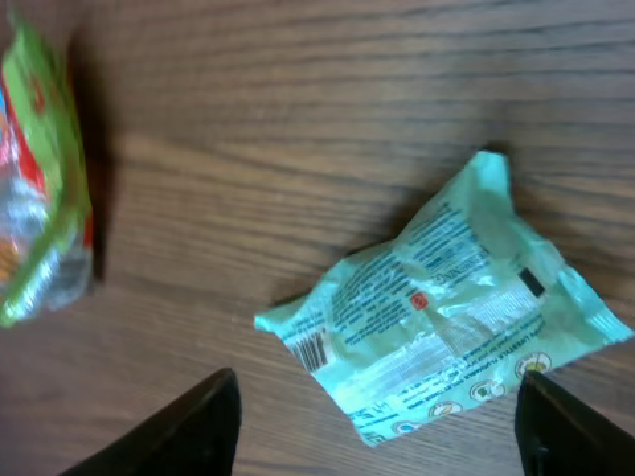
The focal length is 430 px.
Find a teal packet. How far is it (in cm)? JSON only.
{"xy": [457, 308], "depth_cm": 14.4}
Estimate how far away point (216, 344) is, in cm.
22.0
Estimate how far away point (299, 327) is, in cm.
17.3
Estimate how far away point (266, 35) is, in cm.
16.7
